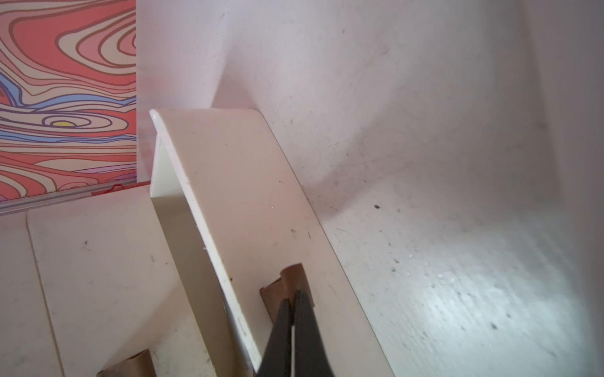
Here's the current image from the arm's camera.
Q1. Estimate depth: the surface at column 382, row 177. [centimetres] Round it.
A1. 12

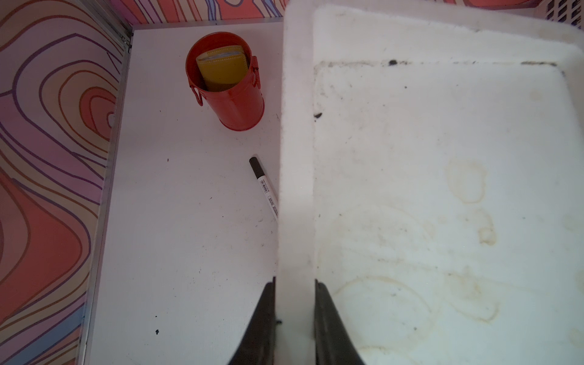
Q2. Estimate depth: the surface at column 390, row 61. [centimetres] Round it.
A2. 13

